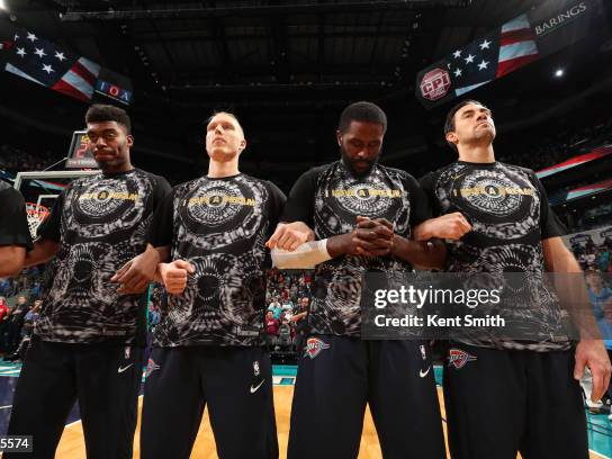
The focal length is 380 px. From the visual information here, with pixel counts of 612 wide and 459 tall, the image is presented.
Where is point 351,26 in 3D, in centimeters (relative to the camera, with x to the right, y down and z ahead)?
(132, -592, 1124)

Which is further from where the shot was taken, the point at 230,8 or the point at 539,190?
the point at 230,8

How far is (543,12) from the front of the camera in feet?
25.3

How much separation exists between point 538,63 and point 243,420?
1639 cm

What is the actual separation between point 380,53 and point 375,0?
3.87 metres

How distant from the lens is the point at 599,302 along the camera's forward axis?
179cm

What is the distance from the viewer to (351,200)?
183cm

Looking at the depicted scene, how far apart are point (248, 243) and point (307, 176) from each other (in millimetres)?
453

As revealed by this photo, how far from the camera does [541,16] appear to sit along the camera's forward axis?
775cm

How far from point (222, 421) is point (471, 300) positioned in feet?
3.89

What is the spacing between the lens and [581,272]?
1.83 metres

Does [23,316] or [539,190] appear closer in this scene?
[539,190]

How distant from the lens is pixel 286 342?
11.1m

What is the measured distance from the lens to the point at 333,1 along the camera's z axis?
1017cm

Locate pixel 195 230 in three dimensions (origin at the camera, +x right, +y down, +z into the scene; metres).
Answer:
(-0.56, 0.00, 1.91)

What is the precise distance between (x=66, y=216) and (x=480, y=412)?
2.26m

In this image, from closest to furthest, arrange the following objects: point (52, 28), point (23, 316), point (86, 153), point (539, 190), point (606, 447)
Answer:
point (539, 190) < point (606, 447) < point (86, 153) < point (23, 316) < point (52, 28)

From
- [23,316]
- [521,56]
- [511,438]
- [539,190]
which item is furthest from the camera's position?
[23,316]

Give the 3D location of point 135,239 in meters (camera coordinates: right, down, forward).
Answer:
(-0.92, 0.05, 2.05)

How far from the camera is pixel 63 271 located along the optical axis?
200 centimetres

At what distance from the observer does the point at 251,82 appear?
1463cm

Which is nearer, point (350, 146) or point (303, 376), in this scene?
point (303, 376)

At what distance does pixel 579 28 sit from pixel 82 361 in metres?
9.52
